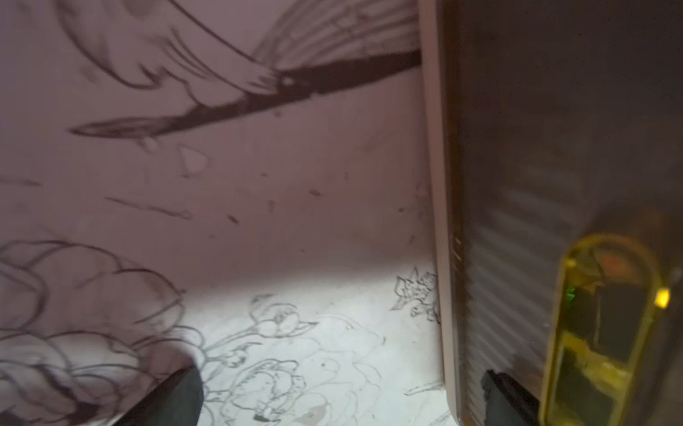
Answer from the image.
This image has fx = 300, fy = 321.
depth of point column 40, row 244 (centimeters) = 7.0
camera range to point column 426, row 422 (centimeters) = 15.5
viewer distance to point column 157, row 320 (centimeters) = 8.6
point column 103, row 189 distance from viewpoint (centimeters) = 7.2
